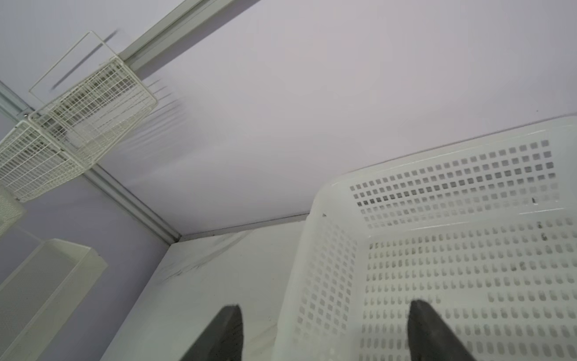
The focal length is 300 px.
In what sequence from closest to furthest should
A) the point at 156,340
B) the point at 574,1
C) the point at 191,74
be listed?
the point at 574,1 → the point at 191,74 → the point at 156,340

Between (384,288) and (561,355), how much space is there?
0.612 feet

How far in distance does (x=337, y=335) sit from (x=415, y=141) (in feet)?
0.881

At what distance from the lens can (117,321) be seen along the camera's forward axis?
79.0cm

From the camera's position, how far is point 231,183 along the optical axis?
25.86 inches

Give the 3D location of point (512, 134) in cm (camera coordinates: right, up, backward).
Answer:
(25.5, 4.8, -30.7)

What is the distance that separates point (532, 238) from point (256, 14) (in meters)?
0.424

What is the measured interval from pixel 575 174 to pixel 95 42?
68.5cm

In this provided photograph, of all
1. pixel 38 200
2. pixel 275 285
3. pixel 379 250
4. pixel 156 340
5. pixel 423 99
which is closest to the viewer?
pixel 423 99

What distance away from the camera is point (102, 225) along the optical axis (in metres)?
0.798

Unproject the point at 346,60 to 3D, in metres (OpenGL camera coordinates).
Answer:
(0.078, 0.149, -0.372)

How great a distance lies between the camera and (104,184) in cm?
79.8

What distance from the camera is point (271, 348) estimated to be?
0.468 meters

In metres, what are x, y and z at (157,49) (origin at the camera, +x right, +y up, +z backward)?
(-0.183, 0.176, -0.427)

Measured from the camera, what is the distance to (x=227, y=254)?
686 mm

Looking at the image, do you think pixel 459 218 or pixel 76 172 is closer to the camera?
pixel 459 218

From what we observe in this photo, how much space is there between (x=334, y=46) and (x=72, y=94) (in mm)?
487

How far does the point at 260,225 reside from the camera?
0.698 meters

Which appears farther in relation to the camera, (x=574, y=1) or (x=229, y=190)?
(x=229, y=190)

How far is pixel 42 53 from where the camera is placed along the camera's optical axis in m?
0.557

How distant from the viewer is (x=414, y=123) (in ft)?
1.323

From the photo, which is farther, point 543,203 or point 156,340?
point 156,340

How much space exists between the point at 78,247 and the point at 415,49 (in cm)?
68.7
